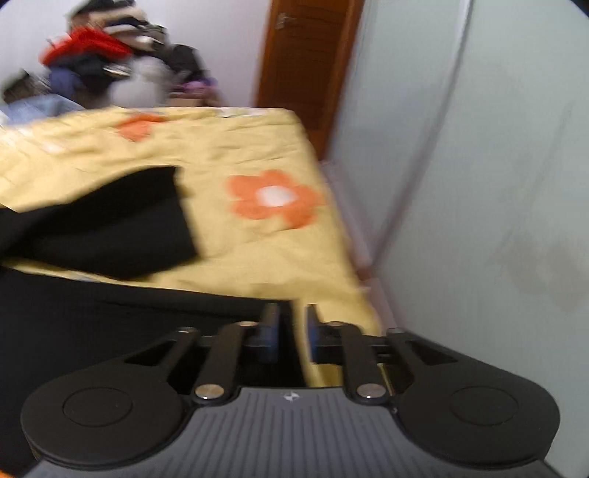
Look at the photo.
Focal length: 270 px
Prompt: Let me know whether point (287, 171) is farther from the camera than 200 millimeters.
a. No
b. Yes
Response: b.

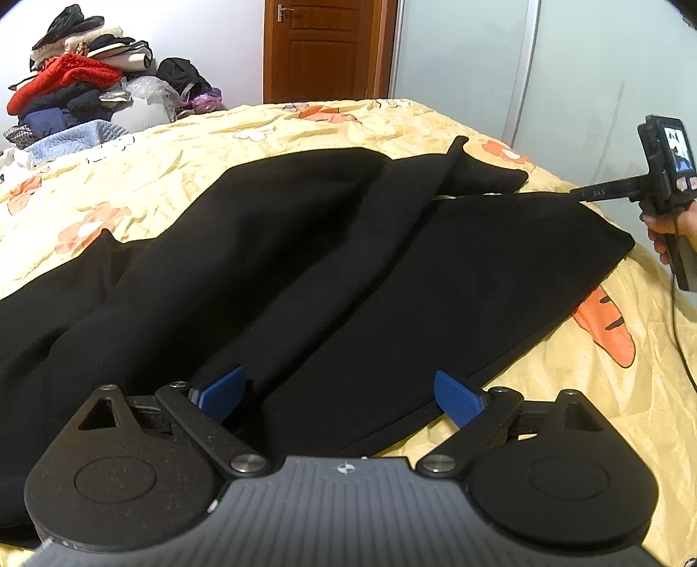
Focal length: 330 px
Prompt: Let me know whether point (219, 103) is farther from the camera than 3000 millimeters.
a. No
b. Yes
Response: a.

